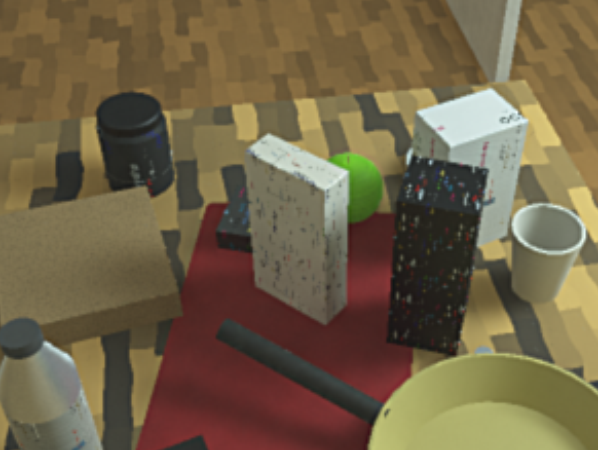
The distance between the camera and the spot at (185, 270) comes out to 974 mm.
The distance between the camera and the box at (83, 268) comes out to 926 mm.
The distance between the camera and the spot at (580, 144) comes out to 2312 mm.
